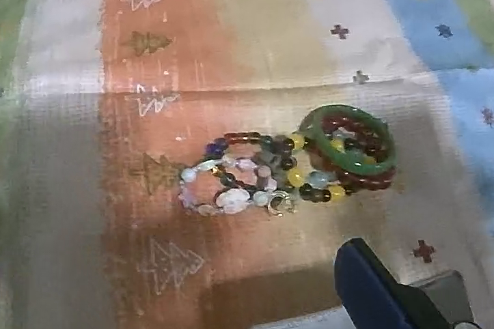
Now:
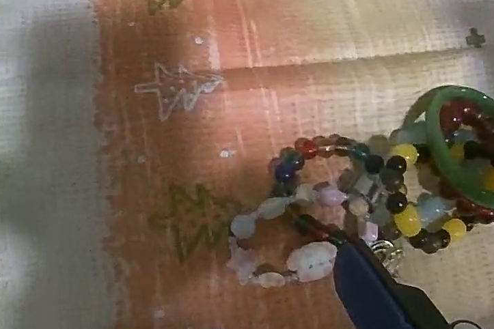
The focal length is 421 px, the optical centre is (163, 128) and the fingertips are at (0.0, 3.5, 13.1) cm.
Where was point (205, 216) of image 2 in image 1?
[164, 171]
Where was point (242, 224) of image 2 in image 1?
[188, 174]
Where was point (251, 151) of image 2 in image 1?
[195, 138]
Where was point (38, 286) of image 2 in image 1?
[52, 209]
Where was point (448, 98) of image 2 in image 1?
[331, 112]
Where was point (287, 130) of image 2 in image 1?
[219, 127]
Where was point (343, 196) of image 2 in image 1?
[254, 166]
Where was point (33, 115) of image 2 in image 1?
[56, 110]
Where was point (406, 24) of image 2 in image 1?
[307, 68]
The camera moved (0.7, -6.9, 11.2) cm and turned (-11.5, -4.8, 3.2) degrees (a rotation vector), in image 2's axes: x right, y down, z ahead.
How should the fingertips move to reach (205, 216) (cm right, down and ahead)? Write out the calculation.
In image 1: (164, 171)
Lens distortion: small
Without the rotation = (164, 171) rotated by (11.5, 4.8, -3.2) degrees = (199, 85)
Parallax in y = 85 - 216 = -131 px
Pixels from centre = 85 - 128 = -43 px
Depth = (focal length · move down - pixels from centre · move ahead) / parallax = (421 · (-6.9) - (-43) · 11.2) / (-131) = (-2904.9 - (-481.6)) / (-131) = -2423.3 / (-131) = 18.5 cm
Right of the camera = (x - centre x) · depth / focal length = (205 - 163) · 18.5 / 421 = 1.8 cm
Down from the camera = (y - centre y) · depth / focal length = (216 - 128) · 18.5 / 421 = 3.9 cm
Offset = (right, down, depth) - fingertips = (1.8, 3.9, 18.5) - (0.0, 3.5, 13.1) = (1.8, 0.4, 5.4) cm
Between the fingers? no
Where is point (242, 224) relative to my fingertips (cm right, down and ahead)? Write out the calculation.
In image 1: (188, 174)
Lens distortion: small
Without the rotation = (188, 174) rotated by (11.5, 4.8, -3.2) degrees = (224, 87)
Parallax in y = 87 - 224 = -137 px
Pixels from centre = 87 - 128 = -41 px
Depth = (focal length · move down - pixels from centre · move ahead) / parallax = (421 · (-6.9) - (-41) · 11.2) / (-137) = (-2904.9 - (-459.2)) / (-137) = -2445.7 / (-137) = 17.9 cm
Right of the camera ≈ 3.4 cm
Down from the camera ≈ 4.2 cm
Offset = (right, down, depth) - fingertips = (3.4, 4.2, 17.9) - (0.0, 3.5, 13.1) = (3.4, 0.7, 4.8) cm
Between the fingers? no
